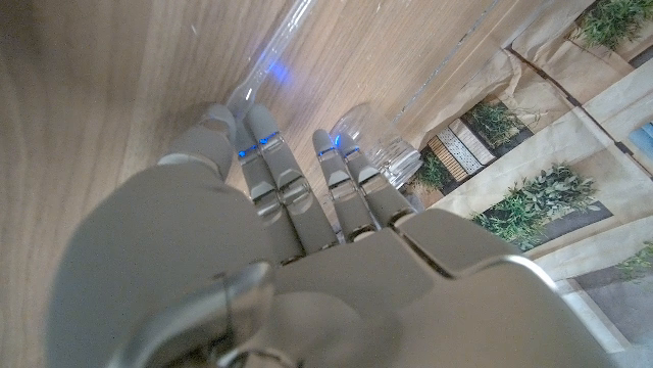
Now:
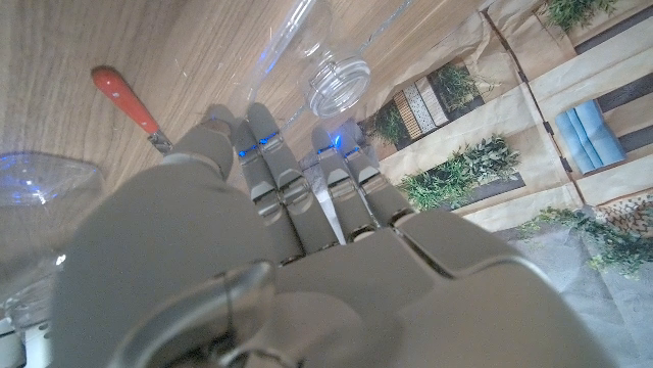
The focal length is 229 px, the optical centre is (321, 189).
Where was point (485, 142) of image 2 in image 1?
[545, 173]
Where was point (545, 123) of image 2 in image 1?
[617, 143]
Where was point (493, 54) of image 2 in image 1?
[530, 85]
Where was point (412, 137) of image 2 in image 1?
[458, 180]
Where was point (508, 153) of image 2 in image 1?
[579, 182]
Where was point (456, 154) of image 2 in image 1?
[514, 191]
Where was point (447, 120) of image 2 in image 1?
[493, 157]
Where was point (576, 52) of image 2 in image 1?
[633, 66]
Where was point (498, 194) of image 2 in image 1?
[579, 228]
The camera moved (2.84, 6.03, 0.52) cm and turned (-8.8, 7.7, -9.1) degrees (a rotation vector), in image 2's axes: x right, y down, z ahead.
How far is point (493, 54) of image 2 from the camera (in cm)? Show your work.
In image 1: (530, 85)
Lens distortion: small, but non-square pixels can throw off triangulation
Depth by eye ≈ 48.6 cm
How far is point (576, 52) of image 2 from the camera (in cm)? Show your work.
In image 1: (633, 66)
Lens distortion: small, but non-square pixels can throw off triangulation
Depth by eye ≈ 42.3 cm
